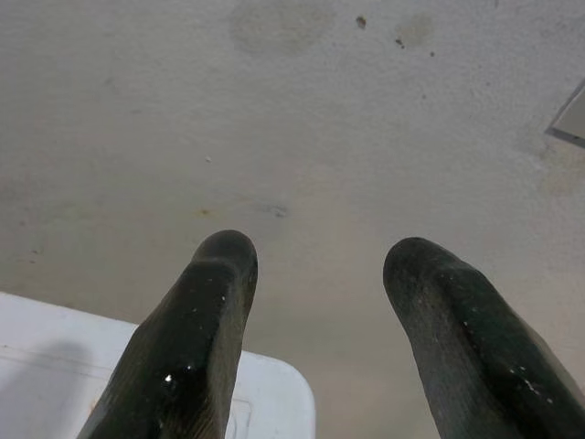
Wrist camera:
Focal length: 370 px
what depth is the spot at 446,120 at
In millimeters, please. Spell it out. three hundred nine millimetres
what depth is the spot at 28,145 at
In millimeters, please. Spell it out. three hundred fifty-one millimetres
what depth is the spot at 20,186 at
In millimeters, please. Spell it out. three hundred seventy-nine millimetres
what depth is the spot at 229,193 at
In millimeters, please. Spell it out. three hundred sixty-five millimetres
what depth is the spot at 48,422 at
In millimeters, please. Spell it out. one hundred forty-eight millimetres
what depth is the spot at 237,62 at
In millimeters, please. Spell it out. two hundred ninety-six millimetres
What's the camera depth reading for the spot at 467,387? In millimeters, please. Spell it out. sixty-four millimetres
